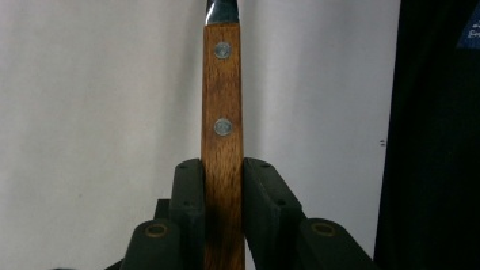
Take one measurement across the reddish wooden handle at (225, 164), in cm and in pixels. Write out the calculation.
True span ≈ 1.2 cm
Endpoints: (202, 164), (242, 164)
Span in pixels = 242 − 202 = 40 px
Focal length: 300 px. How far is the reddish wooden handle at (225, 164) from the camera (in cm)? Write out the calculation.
Depth = focal length × true span ÷ span in pixels = 300 × 1.2 ÷ 40 = 9.0 cm
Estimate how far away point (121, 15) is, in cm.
15.7
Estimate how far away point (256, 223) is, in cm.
7.7
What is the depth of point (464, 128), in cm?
17.1
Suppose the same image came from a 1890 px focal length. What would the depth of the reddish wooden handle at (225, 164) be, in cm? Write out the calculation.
Depth = focal length × true span ÷ span in pixels = 1890 × 1.2 ÷ 40 = 56.7 cm
